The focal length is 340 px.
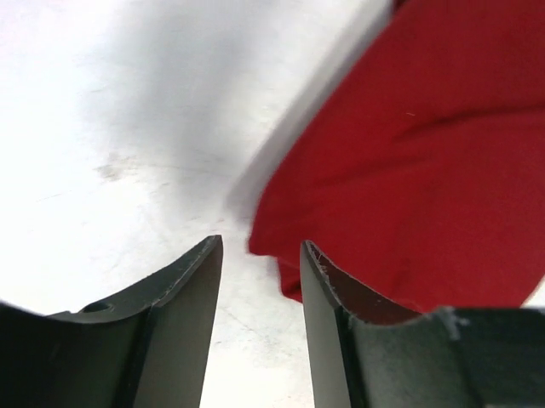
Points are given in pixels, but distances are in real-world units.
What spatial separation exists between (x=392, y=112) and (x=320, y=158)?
50 millimetres

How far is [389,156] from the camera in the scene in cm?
21.1

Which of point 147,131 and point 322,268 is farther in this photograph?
point 147,131

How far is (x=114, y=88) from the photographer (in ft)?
0.555

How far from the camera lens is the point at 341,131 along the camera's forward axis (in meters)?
0.195

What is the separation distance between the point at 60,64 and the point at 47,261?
0.362 feet

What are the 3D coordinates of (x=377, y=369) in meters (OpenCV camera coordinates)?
(0.017, 0.026, 0.053)

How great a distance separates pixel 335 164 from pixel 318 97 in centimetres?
4.1

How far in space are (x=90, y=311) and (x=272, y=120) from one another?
15.0cm

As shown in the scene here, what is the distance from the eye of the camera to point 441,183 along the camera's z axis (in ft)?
0.744

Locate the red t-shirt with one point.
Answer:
(426, 162)

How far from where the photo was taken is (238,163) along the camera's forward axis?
20.0cm

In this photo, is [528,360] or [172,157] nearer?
[528,360]

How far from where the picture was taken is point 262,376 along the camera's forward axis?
0.887ft

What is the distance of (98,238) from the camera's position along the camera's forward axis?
19.6 cm

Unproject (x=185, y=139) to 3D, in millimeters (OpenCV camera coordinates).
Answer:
(-48, -38, 188)

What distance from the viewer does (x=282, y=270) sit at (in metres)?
0.231
